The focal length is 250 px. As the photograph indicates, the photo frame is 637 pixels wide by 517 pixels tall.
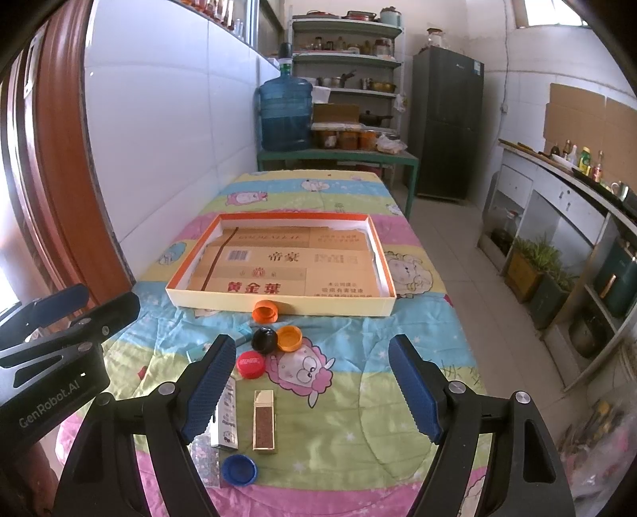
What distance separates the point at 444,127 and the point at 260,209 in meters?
1.97

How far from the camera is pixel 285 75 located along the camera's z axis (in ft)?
2.94

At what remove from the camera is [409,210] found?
4.131 feet

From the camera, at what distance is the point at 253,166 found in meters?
1.04

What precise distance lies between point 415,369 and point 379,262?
29.5cm

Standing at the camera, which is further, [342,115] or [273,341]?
[342,115]

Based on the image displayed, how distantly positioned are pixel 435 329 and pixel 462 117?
2.20 metres

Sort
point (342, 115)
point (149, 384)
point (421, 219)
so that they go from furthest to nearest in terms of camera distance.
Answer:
1. point (421, 219)
2. point (342, 115)
3. point (149, 384)

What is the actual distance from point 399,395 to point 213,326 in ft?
0.74

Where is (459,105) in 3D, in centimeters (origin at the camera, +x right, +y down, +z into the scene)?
(124.4, -143.3, 145.8)

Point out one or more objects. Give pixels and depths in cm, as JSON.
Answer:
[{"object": "glossy black cap", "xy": [264, 339], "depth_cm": 25.2}, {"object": "shallow rectangular cardboard tray", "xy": [278, 304], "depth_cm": 28.8}, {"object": "soft quilted cloth", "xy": [358, 397], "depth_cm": 21.5}, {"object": "gold rectangular metal lighter", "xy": [264, 421], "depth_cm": 18.0}, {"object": "blue cap", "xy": [238, 469], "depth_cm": 15.3}, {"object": "red cap", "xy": [250, 365], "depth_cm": 23.0}]

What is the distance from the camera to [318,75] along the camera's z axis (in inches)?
69.72

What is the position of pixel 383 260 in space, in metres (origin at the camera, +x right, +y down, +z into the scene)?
(0.100, -0.017, 0.347)

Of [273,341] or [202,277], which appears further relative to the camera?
[202,277]

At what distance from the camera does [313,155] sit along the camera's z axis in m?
1.09

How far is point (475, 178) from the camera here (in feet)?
6.21

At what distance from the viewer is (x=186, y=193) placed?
503 millimetres

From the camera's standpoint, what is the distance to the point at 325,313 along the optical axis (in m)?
0.29
